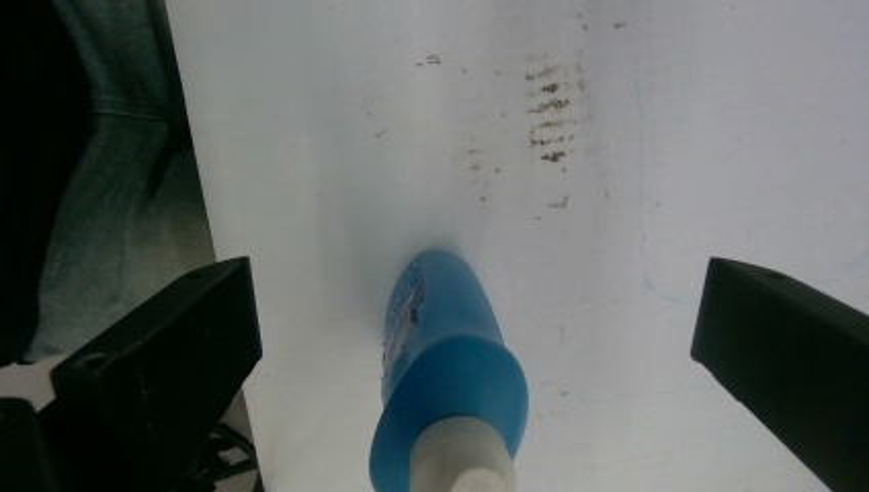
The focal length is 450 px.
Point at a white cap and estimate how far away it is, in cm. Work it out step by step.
Pixel: (460, 456)
Opposite edges: (412, 454), (507, 454)
Apparent size = 507 - 412 = 95 px
Actual size ~ 2.9 cm
Distance from the camera = focal length * actual size / apparent size = 450 * 2.9 / 95 = 13.7 cm
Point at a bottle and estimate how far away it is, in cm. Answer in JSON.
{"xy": [451, 425], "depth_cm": 14.1}
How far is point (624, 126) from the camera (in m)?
0.304
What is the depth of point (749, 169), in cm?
31.4
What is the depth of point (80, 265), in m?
0.369
